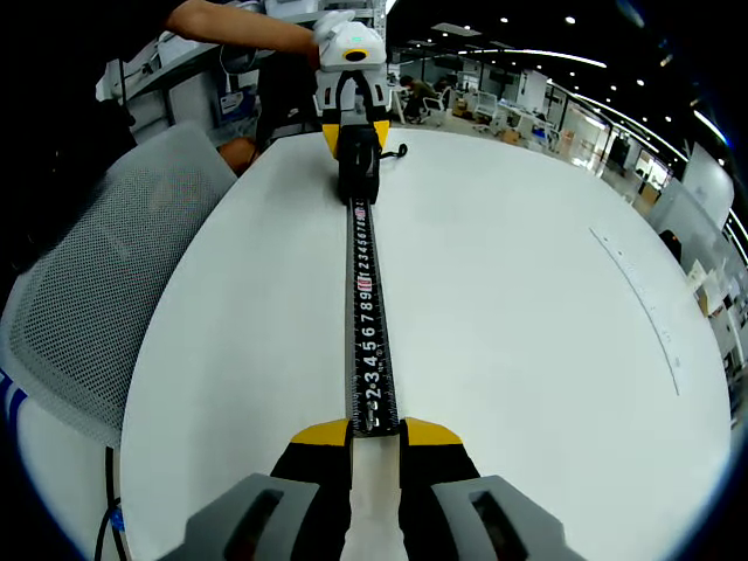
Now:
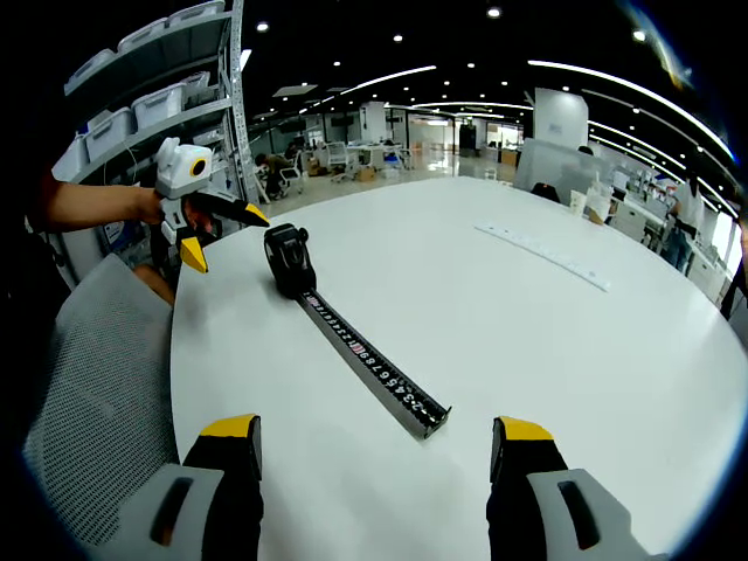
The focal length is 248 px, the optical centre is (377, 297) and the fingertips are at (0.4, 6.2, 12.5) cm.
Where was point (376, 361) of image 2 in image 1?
[373, 310]
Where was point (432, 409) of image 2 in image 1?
[385, 410]
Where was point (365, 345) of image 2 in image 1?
[375, 285]
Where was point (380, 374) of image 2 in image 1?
[364, 328]
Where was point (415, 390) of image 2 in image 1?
[385, 373]
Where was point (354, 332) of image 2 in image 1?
[375, 265]
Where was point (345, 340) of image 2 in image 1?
[358, 268]
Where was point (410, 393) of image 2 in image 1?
[378, 372]
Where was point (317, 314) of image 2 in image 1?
[352, 229]
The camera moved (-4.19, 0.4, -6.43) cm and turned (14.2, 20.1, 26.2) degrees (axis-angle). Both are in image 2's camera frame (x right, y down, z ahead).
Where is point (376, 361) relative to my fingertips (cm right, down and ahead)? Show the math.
In image 1: (373, 310)
Lens distortion: small
Without the rotation = (373, 310) rotated by (-14.2, -20.1, -26.2) degrees = (304, 397)
Parallax in x = 304 - 376 = -72 px
Pixels from centre = 304 - 377 = -73 px
Depth = (focal length * move right - pixels from centre * move ahead) / parallax = (248 * (-4.19) - (-73) * (-6.43)) / (-72) = (-1039.12 - 469.39) / (-72) = -1508.51 / (-72) = 21.0 cm
Right of the camera = (x - centre x) * depth / focal length = (376 - 377) * 21.0 / 248 = -0.1 cm
Down from the camera = (y - centre y) * depth / focal length = (361 - 297) * 21.0 / 248 = 5.4 cm
From the fingertips = (right, down, depth) - fingertips = (-0.1, 5.4, 21.0) - (0.4, 6.2, 12.5) = (-0.5, -0.8, 8.5) cm
Between the fingers? no
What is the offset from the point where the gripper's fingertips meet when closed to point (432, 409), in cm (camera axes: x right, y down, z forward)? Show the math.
In image 1: (385, 410)
Lens distortion: small
Without the rotation = (385, 410) rotated by (-14.2, -20.1, -26.2) degrees = (368, 499)
Parallax in y = 499 - 409 = 90 px
Pixels from centre = 499 - 297 = 202 px
Depth = (focal length * move down - pixels from centre * move ahead) / parallax = (248 * 0.4 - 202 * (-6.43)) / 90 = (99.2 - (-1298.86)) / 90 = 1398.06 / 90 = 15.5 cm
Right of the camera: about 3.7 cm
Down from the camera: about 7.7 cm
From the fingertips = (right, down, depth) - fingertips = (3.7, 7.7, 15.5) - (0.4, 6.2, 12.5) = (3.3, 1.5, 3.0) cm
Between the fingers? no
